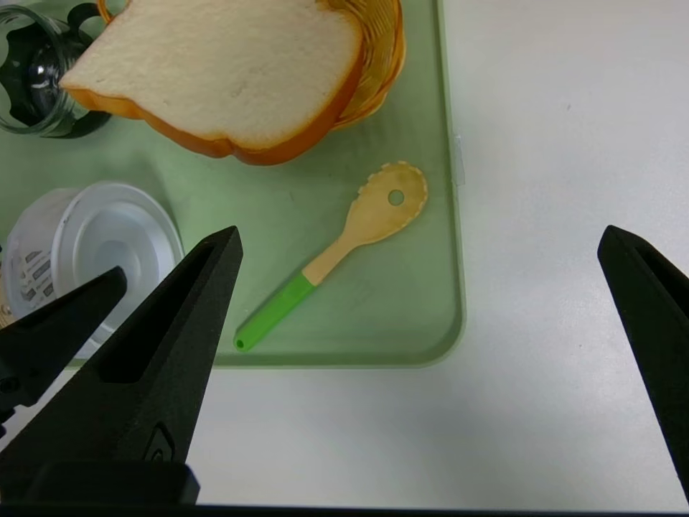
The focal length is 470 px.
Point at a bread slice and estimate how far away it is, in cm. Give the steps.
Position in the image: (235, 70)
Opposite edges: (61, 82), (357, 82)
Size in pixels = 357 - 61 = 296 px
Actual size ~ 15.0 cm
Depth = focal length * actual size / size in pixels = 470 * 15.0 / 296 = 23.8 cm
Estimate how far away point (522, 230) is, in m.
0.277
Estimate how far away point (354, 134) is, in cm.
29.2
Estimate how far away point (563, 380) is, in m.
0.283
